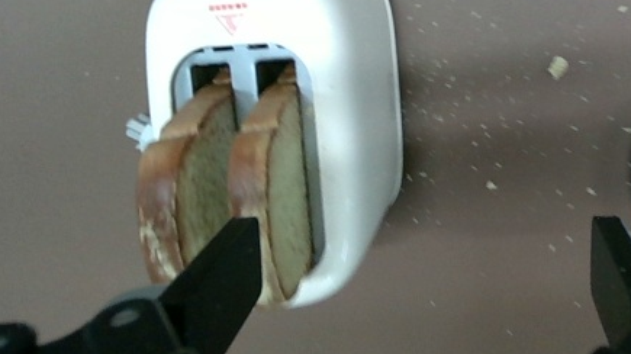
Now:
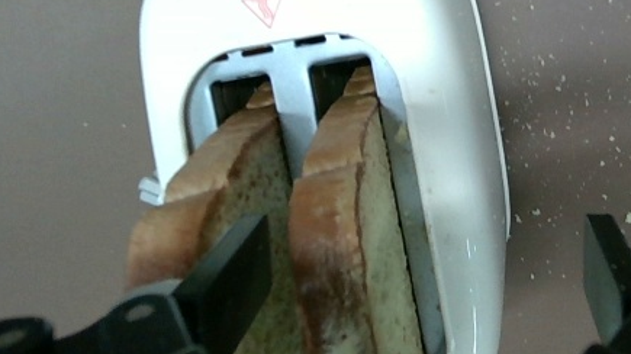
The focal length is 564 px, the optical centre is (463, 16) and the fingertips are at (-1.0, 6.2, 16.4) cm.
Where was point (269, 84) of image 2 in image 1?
[228, 69]
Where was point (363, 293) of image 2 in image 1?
[265, 198]
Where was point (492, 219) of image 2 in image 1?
[366, 168]
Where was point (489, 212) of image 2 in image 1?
[364, 164]
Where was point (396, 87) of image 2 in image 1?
[309, 82]
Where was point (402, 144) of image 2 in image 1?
[309, 116]
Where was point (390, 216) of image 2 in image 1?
[296, 160]
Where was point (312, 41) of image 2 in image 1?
[259, 46]
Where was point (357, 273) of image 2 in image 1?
[263, 187]
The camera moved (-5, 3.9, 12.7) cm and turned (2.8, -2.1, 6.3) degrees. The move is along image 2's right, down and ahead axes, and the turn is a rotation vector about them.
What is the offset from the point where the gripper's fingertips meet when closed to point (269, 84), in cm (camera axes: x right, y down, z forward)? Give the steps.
Match in image 1: (228, 69)
Lens distortion: small
Corrected for the turn = (228, 69) rotated by (-2.8, 2.1, -6.3) degrees = (259, 120)
Parallax in y = 120 - 84 = 36 px
Pixels from centre = 120 - 16 = 104 px
Depth = (focal length * move down - pixels from centre * move ahead) / parallax = (564 * 3.9 - 104 * 12.7) / 36 = (2199.6 - 1320.8) / 36 = 878.8 / 36 = 24.4 cm
Right of the camera = (x - centre x) * depth / focal length = (269 - 463) * 24.4 / 564 = -8.4 cm
Down from the camera = (y - centre y) * depth / focal length = (84 - 16) * 24.4 / 564 = 2.9 cm
Offset = (right, down, depth) - fingertips = (-8.4, 2.9, 24.4) - (-1.0, 6.2, 16.4) = (-7.4, -3.3, 8.0) cm
Between the fingers? no
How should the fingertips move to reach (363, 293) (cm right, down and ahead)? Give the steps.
Match in image 1: (265, 198)
Lens distortion: small
Corrected for the turn = (265, 198) rotated by (-2.8, 2.1, -6.3) degrees = (307, 246)
Parallax in x = 307 - 363 = -56 px
Pixels from centre = 307 - 463 = -156 px
Depth = (focal length * move right - pixels from centre * move ahead) / parallax = (564 * (-5) - (-156) * 12.7) / (-56) = (-2820 - (-1981.2)) / (-56) = -838.8 / (-56) = 15.0 cm
Right of the camera = (x - centre x) * depth / focal length = (363 - 463) * 15.0 / 564 = -2.7 cm
Down from the camera = (y - centre y) * depth / focal length = (293 - 16) * 15.0 / 564 = 7.4 cm
Offset = (right, down, depth) - fingertips = (-2.7, 7.4, 15.0) - (-1.0, 6.2, 16.4) = (-1.7, 1.2, -1.4) cm
Between the fingers? maybe
